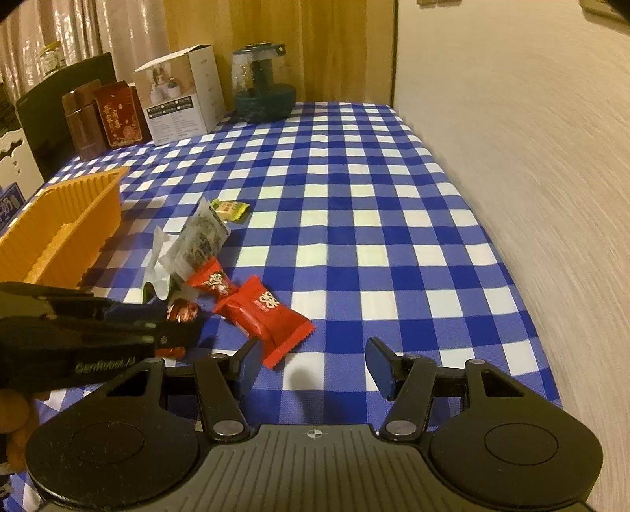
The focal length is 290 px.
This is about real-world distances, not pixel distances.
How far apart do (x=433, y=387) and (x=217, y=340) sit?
174 mm

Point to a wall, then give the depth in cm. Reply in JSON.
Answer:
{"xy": [532, 158], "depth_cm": 18.7}

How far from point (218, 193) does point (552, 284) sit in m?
0.38

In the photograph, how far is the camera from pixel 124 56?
102.3cm

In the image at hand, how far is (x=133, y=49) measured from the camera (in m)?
1.00

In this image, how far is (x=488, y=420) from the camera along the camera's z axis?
0.175 feet

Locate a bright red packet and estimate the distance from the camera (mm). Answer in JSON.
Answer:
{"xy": [268, 315], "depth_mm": 199}

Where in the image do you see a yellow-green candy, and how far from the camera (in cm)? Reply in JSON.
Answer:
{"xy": [230, 209], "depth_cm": 31.0}

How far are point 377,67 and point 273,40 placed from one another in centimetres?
23.6

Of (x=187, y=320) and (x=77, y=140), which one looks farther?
(x=77, y=140)

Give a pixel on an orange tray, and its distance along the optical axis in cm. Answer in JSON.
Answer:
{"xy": [67, 232], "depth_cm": 21.8}

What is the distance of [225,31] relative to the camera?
45.7 centimetres

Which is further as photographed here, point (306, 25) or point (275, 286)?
point (306, 25)

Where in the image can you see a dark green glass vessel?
(264, 87)

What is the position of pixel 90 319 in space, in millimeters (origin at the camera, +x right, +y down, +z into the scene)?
(-154, 32, 159)

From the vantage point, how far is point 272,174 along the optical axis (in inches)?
14.90

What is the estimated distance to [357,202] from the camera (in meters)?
0.32

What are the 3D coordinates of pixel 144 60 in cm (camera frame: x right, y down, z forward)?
(-90.2, -113.4, 106.3)

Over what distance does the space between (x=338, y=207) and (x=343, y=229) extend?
0.04 meters

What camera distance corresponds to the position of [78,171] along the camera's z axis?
499mm

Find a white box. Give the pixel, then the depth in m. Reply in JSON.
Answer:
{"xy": [181, 99], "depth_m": 0.455}

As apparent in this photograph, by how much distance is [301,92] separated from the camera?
58.5 cm

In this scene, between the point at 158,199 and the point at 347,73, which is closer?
the point at 158,199
